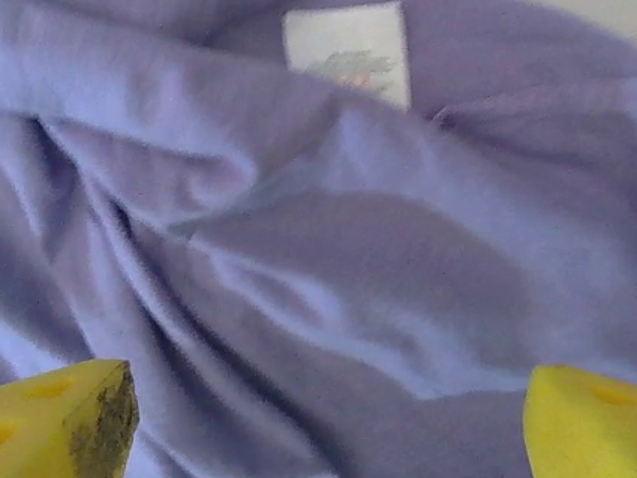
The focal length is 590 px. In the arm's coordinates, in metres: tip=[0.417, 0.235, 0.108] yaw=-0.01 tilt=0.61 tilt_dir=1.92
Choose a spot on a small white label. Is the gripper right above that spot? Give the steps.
Small white label: at (348, 53)
Spot straight below the gripper: (377, 340)
Gap right in the image ≈ -0.007 m
Gap up in the image ≈ 0.070 m
Image right, in the arm's axes = (cos(yaw), sin(yaw)) = (cos(-0.01), sin(-0.01)) = (1.000, -0.010)
Image up, in the arm's axes = (-sin(yaw), cos(yaw)) = (0.010, 1.000)
Move = gap right · image right + gap up · image up = -0.007 · (1.000, -0.010) + 0.070 · (0.010, 1.000) = (-0.006, 0.070) m
Goal = tip + move = (0.417, 0.235) + (-0.006, 0.070) = (0.411, 0.305) m
Length of the move = √((-0.006)² + 0.070²) = 0.070 m
Lined up (within 0.02 m)? 0.070 ≥ 0.02, so no
